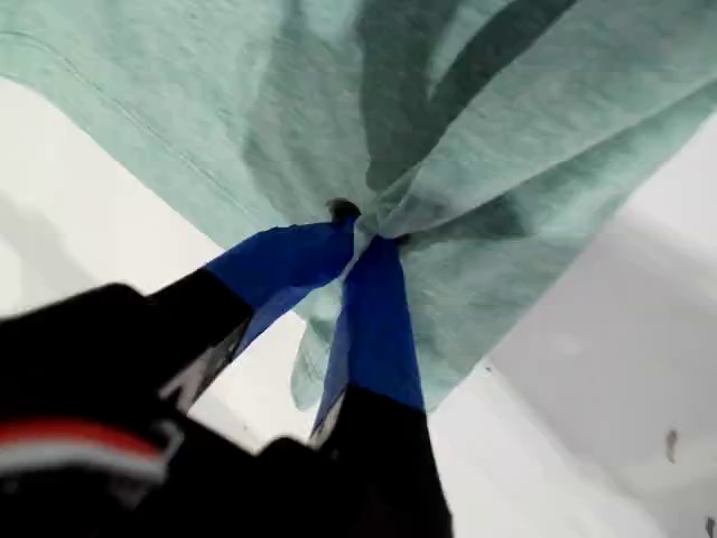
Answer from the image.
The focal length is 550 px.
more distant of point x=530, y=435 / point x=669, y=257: point x=530, y=435
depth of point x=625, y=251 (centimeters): 13
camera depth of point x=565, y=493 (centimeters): 18
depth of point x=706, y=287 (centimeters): 13
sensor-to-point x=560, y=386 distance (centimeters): 16
